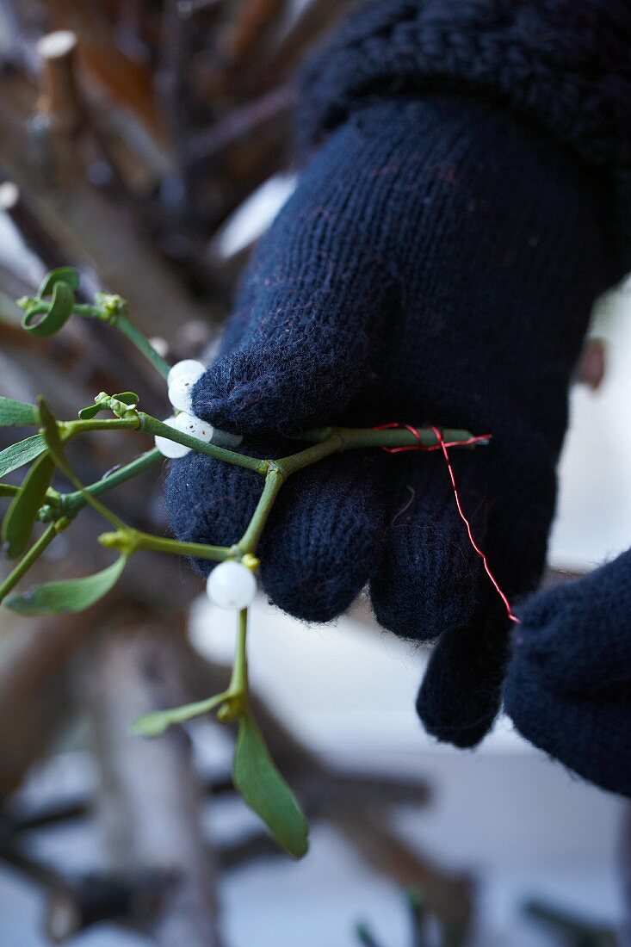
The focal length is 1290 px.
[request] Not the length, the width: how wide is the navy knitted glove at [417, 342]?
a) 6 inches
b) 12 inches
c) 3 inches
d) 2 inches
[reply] c) 3 inches
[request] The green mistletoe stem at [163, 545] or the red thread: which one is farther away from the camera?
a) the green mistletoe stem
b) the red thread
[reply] b) the red thread
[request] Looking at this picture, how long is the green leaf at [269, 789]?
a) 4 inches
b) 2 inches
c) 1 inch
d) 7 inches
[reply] c) 1 inch
